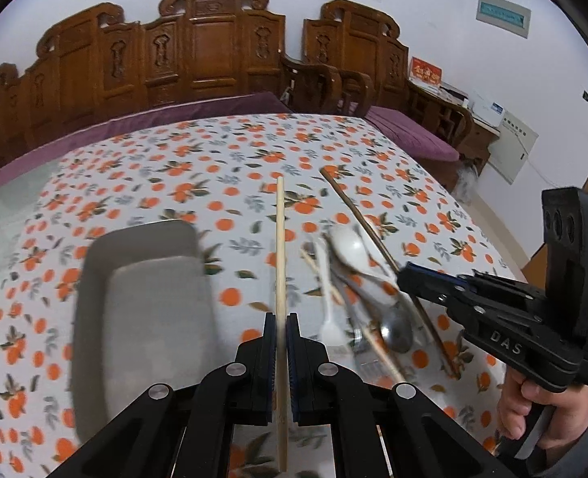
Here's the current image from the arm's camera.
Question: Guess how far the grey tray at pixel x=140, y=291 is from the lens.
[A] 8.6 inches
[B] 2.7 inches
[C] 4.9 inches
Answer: A

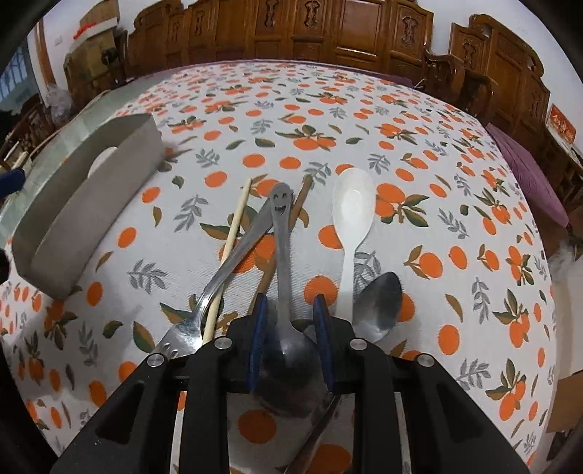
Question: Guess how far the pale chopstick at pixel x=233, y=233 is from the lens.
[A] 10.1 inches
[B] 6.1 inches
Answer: B

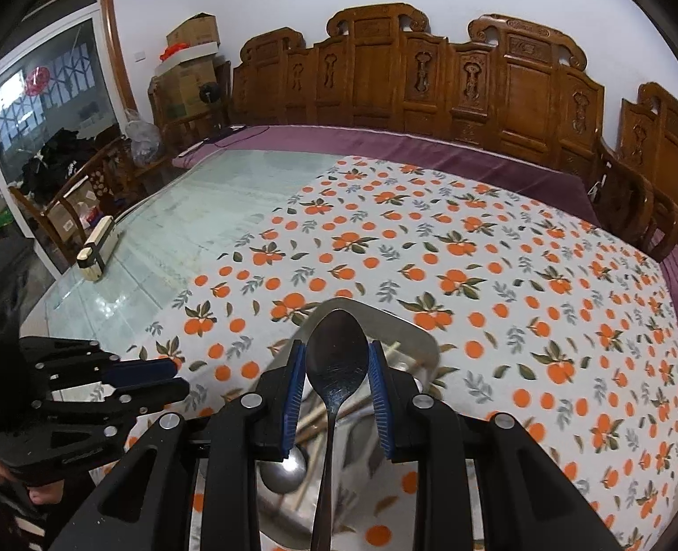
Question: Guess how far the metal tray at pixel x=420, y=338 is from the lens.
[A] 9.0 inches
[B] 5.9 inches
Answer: A

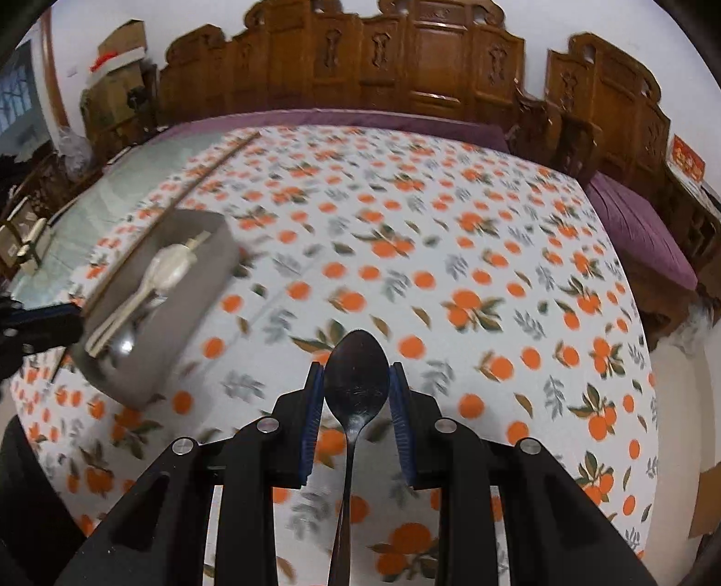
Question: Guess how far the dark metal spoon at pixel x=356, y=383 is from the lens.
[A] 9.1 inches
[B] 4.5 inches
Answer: B

